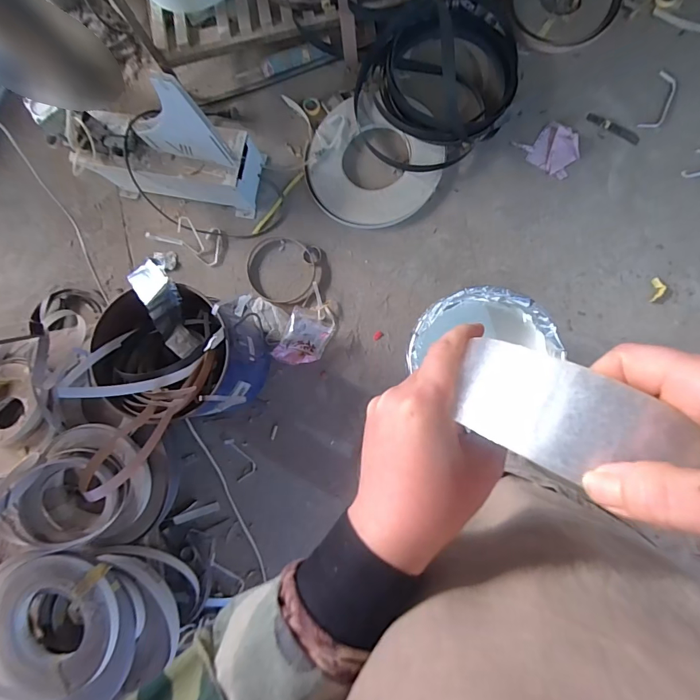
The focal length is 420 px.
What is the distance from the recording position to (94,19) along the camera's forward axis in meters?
1.300

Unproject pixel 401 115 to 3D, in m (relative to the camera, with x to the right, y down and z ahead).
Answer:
(0.149, -0.682, 1.221)

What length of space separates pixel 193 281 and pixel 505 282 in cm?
91.5

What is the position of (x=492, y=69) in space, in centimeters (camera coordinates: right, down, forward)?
(41.3, -81.5, 122.1)

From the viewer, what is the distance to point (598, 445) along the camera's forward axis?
0.536 ft

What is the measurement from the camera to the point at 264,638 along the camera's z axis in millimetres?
216

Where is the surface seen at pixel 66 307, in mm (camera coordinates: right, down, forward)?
(-880, -131, 1301)

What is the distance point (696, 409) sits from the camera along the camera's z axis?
15.2 cm

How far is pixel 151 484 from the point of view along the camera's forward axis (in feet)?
3.324

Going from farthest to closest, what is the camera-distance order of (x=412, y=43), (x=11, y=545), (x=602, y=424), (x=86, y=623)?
(x=412, y=43) → (x=11, y=545) → (x=86, y=623) → (x=602, y=424)

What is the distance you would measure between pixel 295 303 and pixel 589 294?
0.828m

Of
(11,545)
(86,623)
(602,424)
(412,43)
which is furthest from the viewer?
(412,43)

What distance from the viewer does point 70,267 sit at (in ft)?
4.446

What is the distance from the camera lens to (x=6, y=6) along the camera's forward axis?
99.9 centimetres

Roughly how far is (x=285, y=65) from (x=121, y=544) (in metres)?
1.394

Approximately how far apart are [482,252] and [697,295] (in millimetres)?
578

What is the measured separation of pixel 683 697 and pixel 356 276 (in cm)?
114.2

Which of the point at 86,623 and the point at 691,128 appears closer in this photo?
the point at 86,623

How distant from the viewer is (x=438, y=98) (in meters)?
1.247

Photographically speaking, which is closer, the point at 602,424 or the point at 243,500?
the point at 602,424

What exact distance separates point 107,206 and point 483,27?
1.263 m

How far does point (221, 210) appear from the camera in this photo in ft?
4.201

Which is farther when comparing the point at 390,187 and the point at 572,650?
the point at 390,187
